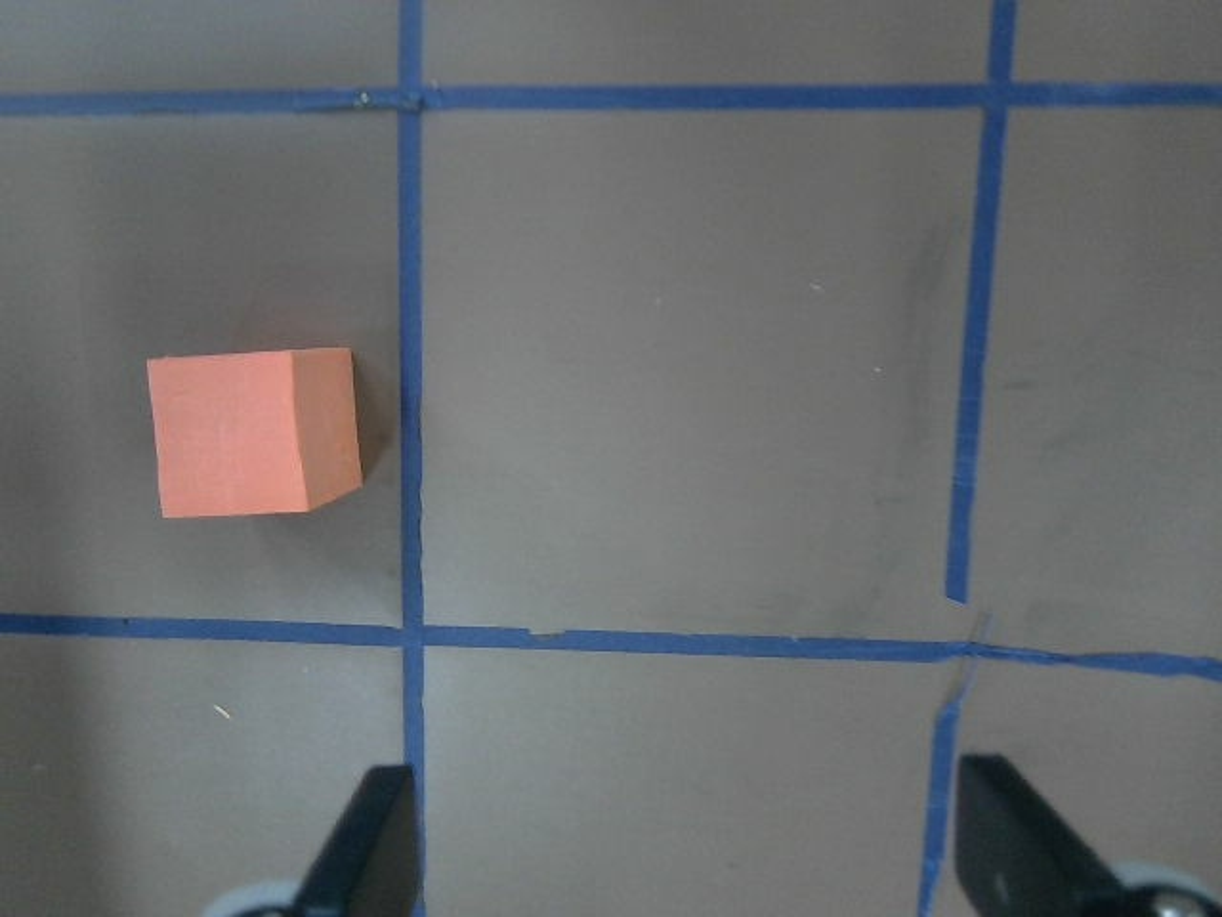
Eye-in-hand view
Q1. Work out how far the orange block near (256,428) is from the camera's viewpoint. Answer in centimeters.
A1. 33.6 cm.

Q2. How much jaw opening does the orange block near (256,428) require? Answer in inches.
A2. 3.1 in.

